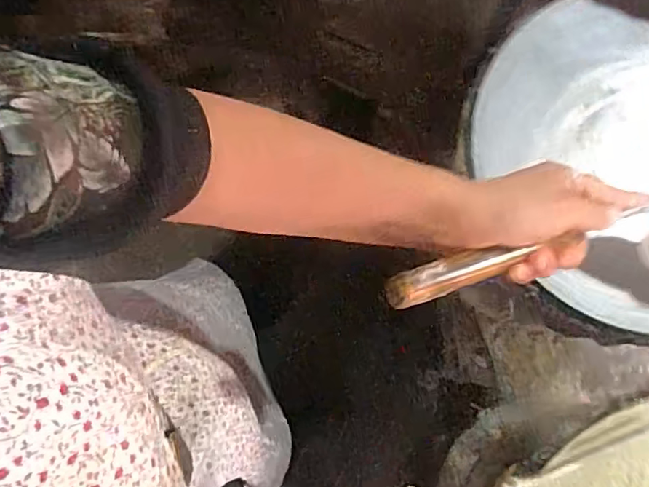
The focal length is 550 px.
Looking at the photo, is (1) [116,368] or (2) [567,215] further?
(2) [567,215]

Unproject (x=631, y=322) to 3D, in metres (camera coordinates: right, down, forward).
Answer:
(0.305, 0.078, 0.527)

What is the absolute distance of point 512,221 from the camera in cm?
35.6

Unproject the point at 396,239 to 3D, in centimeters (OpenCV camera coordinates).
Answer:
(5.0, -0.3, 38.0)

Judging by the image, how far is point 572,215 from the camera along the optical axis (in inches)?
14.37

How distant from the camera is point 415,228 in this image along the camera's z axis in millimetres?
367

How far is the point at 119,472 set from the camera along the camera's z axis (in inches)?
11.32

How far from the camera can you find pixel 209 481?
18.97 inches

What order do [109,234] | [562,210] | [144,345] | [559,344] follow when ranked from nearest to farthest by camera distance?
1. [562,210]
2. [144,345]
3. [559,344]
4. [109,234]

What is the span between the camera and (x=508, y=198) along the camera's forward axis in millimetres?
357

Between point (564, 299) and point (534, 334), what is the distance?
0.390 m

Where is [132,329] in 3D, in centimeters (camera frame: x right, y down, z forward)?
(-17.0, 7.7, 51.0)

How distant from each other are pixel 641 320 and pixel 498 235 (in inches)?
10.52

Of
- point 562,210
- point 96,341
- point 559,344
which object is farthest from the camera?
point 559,344

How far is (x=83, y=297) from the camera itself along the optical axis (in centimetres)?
31.3

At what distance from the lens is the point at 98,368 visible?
0.940 ft

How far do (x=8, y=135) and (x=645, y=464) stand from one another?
0.564 metres

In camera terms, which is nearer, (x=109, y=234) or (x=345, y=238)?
(x=345, y=238)

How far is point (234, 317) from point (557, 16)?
59.6 centimetres

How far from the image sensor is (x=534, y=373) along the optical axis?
90.3 centimetres

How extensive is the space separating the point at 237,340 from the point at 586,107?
0.547 m

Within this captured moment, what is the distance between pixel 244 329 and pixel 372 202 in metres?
0.560

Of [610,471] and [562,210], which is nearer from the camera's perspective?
[562,210]
